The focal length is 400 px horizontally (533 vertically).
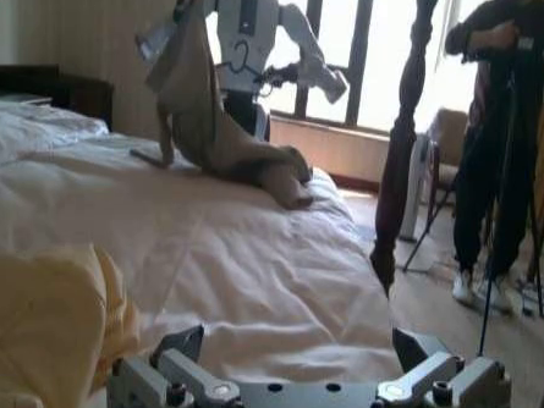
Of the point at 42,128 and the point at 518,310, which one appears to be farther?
the point at 518,310

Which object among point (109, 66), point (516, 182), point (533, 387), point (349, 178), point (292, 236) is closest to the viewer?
point (292, 236)

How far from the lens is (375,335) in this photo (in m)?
0.66

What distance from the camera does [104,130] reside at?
1.72 metres

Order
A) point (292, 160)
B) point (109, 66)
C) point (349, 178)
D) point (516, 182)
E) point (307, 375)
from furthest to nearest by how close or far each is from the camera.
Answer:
point (349, 178) > point (109, 66) > point (516, 182) > point (292, 160) > point (307, 375)

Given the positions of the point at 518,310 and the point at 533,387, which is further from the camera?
the point at 518,310

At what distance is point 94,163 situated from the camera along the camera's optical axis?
4.152 feet

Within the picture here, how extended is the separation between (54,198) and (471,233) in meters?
2.33

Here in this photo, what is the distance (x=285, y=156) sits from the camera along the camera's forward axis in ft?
4.51

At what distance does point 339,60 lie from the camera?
4.58 meters

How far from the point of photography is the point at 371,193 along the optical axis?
4.47m

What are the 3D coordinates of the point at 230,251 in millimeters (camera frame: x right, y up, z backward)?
(-89, -76, -853)

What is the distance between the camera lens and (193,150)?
1.48m

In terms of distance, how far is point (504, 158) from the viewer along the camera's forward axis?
223.2 centimetres

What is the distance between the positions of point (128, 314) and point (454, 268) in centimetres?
270.3

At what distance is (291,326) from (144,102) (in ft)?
10.45

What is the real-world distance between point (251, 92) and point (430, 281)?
1.51 meters

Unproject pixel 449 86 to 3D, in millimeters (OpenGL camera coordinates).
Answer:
(2003, 1000, -4470)

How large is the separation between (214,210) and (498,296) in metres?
2.05

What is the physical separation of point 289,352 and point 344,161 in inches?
162.06

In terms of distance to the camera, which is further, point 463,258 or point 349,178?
point 349,178

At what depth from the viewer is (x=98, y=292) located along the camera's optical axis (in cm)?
51.8

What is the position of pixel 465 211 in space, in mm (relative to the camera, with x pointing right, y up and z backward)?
(1211, -37, -2475)
